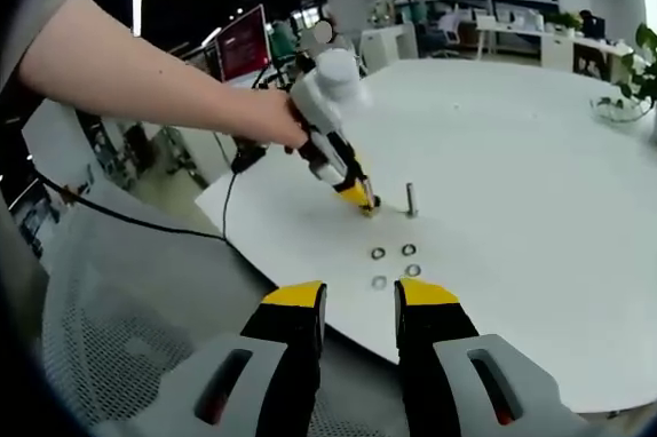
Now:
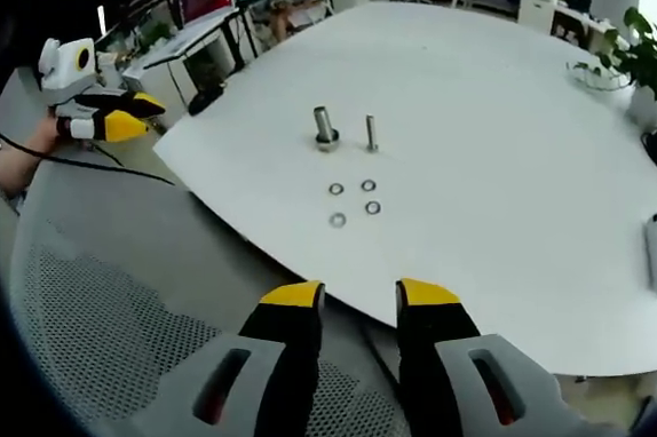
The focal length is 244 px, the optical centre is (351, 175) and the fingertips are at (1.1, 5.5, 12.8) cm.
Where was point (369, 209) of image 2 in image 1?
[409, 272]
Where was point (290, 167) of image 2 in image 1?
[332, 231]
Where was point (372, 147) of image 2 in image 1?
[412, 212]
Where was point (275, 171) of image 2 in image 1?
[318, 234]
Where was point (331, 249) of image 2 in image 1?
[372, 310]
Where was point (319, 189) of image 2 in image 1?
[361, 253]
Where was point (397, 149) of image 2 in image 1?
[436, 213]
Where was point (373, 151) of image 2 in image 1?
[413, 216]
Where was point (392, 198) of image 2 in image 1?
[431, 260]
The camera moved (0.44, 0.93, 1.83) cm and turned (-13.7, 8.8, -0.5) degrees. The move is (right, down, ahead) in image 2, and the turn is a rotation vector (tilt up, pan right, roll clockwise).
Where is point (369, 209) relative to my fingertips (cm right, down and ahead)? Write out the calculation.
Same point in image 1: (409, 272)
Lens distortion: small
Corrected for the turn = (409, 272) rotated by (13.7, -8.8, 0.5) degrees = (368, 208)
Disparity in x = 368 - 369 = -1 px, too small to triangulate
Estimated depth: about 28.5 cm
Right of the camera = (x - centre x) * depth / focal length = (369 - 351) * 28.5 / 244 = 2.1 cm
Down from the camera = (y - centre y) * depth / focal length = (209 - 175) * 28.5 / 244 = 4.0 cm
Offset = (right, down, depth) - fingertips = (2.1, 4.0, 28.5) - (1.1, 5.5, 12.8) = (1.0, -1.5, 15.7) cm
Is that point where the fingertips would close? no
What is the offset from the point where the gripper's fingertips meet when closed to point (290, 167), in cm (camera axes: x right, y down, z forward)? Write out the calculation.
Same point in image 1: (332, 231)
Lens distortion: small
Corrected for the turn = (332, 231) rotated by (13.7, -8.8, 0.5) degrees = (294, 172)
Disparity in y = 172 - 167 = 5 px, too small to triangulate
Estimated depth: about 34.5 cm
Right of the camera: about -8.8 cm
Down from the camera: about -1.1 cm
Offset = (right, down, depth) - fingertips = (-8.8, -1.1, 34.5) - (1.1, 5.5, 12.8) = (-9.9, -6.6, 21.7) cm
Is that point where the fingertips would close? no
